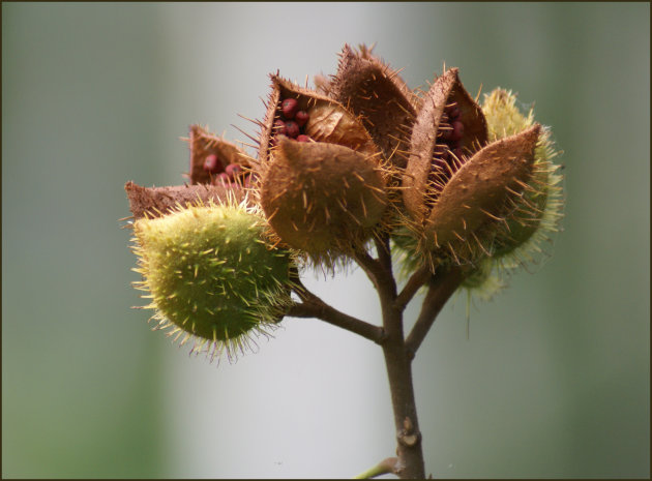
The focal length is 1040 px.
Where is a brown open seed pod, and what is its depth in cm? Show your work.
Pixel: (436, 143)
Endpoints: (412, 216), (456, 68)
Size in the image = sqrt((456 - 412)^2 + (216 - 68)^2) = 154 px
Real size: about 3.3 cm
Depth = focal length * real size / size in the image = 1040 * 3.3 / 154 = 22.3 cm
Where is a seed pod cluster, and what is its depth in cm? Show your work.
Pixel: (343, 198)
Endpoints: (138, 253), (547, 139)
Size in the image = sqrt((547 - 138)^2 + (253 - 139)^2) = 425 px
Real size: about 9.3 cm
Depth = focal length * real size / size in the image = 1040 * 9.3 / 425 = 22.8 cm
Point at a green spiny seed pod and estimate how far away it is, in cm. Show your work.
Pixel: (524, 207)
Endpoints: (501, 288), (515, 97)
Size in the image = sqrt((515 - 501)^2 + (288 - 97)^2) = 192 px
Real size: about 4.7 cm
Depth = focal length * real size / size in the image = 1040 * 4.7 / 192 = 25.5 cm
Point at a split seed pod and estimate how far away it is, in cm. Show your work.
Pixel: (321, 177)
Endpoints: (292, 84), (342, 251)
Size in the image = sqrt((342 - 292)^2 + (251 - 84)^2) = 174 px
Real size: about 3.6 cm
Depth = focal length * real size / size in the image = 1040 * 3.6 / 174 = 21.5 cm
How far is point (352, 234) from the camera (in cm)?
22.2
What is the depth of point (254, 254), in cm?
22.7
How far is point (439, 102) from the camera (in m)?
0.22
